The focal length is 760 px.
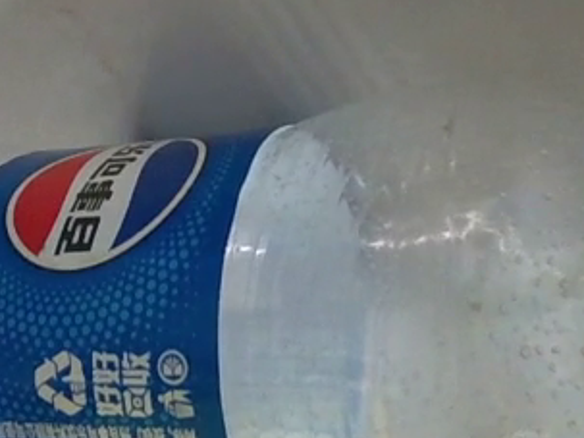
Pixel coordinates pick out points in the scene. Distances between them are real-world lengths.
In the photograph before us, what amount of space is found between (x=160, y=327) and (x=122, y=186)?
2.1cm

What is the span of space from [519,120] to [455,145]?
0.015 m

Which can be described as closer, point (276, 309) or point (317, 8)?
point (276, 309)

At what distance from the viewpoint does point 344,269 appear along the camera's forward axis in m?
0.082

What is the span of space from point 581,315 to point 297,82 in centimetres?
5.7

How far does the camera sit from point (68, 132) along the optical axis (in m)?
0.135

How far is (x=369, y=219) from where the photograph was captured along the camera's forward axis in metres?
0.085

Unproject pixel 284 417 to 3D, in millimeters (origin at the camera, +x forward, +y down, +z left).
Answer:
(79, 21, 1)

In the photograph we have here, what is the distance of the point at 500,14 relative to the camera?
0.106 m

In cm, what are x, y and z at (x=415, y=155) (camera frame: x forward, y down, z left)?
(9.4, -0.8, -1.5)

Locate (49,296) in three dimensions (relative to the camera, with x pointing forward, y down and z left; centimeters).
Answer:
(8.7, 0.9, 2.8)

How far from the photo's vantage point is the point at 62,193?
0.096 metres

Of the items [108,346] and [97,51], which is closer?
[108,346]

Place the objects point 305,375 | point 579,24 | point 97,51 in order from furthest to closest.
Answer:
1. point 97,51
2. point 579,24
3. point 305,375

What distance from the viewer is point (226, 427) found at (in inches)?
3.11

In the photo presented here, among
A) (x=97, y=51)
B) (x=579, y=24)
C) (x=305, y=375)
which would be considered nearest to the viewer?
(x=305, y=375)

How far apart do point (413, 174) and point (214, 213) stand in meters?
0.024

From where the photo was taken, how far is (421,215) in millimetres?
86

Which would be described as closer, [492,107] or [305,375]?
[305,375]

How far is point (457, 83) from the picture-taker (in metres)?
0.112

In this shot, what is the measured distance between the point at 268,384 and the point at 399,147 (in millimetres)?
35

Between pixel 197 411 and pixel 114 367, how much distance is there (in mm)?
11

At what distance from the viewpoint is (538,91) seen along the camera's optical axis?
0.360ft
